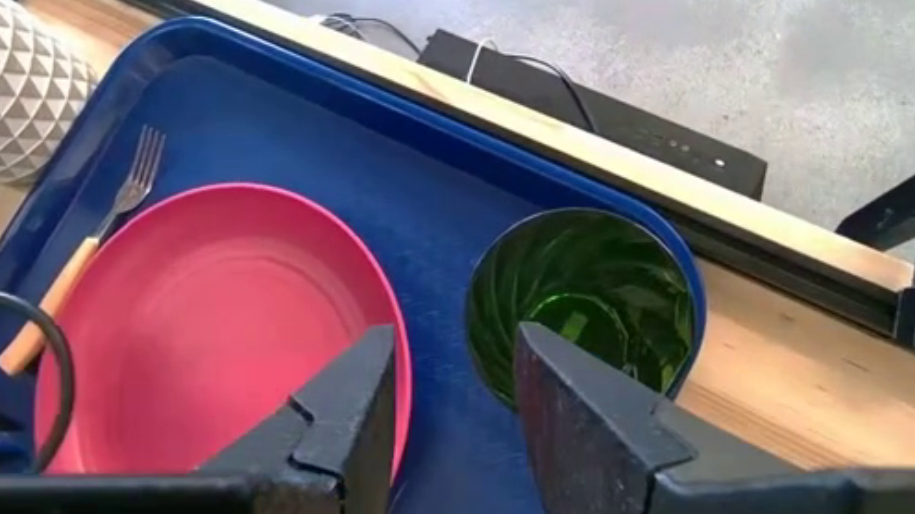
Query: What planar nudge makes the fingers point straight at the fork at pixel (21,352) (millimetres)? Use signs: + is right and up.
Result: [-286, -165]
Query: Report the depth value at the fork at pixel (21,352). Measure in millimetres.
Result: 426
